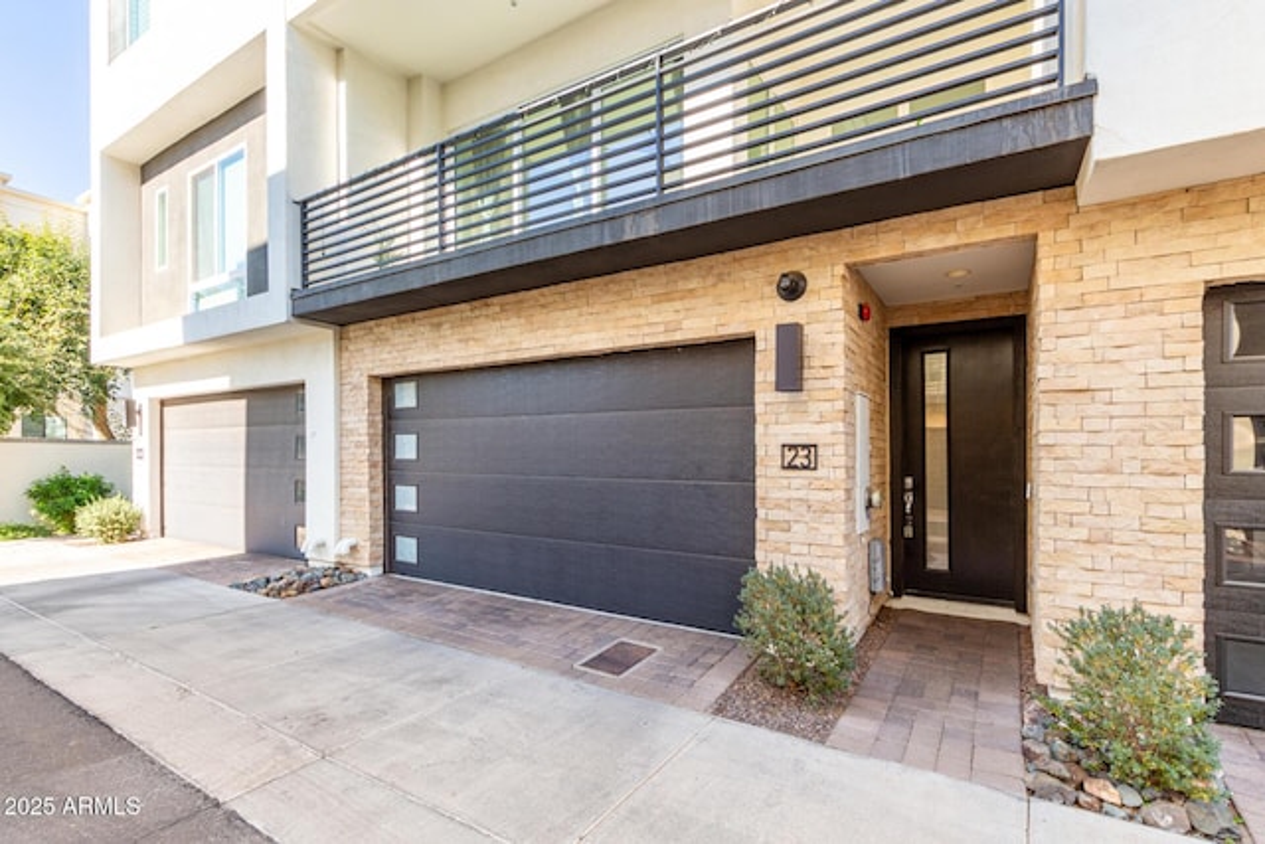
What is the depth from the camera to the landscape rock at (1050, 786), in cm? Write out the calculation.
Edge pixels: (1026, 780), (1075, 798)
True span parallel to the image plane: about 24.2 cm
Span in pixels = sqrt((1075 - 1026)^2 + (798 - 780)^2) = 52 px
Focal length: about 580 px
Depth = focal length * true span / span in pixels = 580 * 24.2 / 52 = 269.9 cm
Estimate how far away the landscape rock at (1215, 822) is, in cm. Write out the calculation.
Edge pixels: (1188, 819), (1235, 819)
True span parallel to the image plane: about 19.7 cm
Span in pixels = 1235 - 1188 = 47 px
Depth = focal length * true span / span in pixels = 580 * 19.7 / 47 = 243.1 cm
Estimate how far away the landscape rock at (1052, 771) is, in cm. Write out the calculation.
Edge pixels: (1029, 763), (1076, 778)
True span parallel to the image plane: about 23.7 cm
Span in pixels = sqrt((1076 - 1029)^2 + (778 - 763)^2) = 49 px
Depth = focal length * true span / span in pixels = 580 * 23.7 / 49 = 280.5 cm
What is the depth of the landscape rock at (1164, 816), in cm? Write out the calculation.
Edge pixels: (1139, 811), (1190, 823)
True span parallel to the image plane: about 22.2 cm
Span in pixels = sqrt((1190 - 1139)^2 + (823 - 811)^2) = 52 px
Depth = focal length * true span / span in pixels = 580 * 22.2 / 52 = 247.6 cm
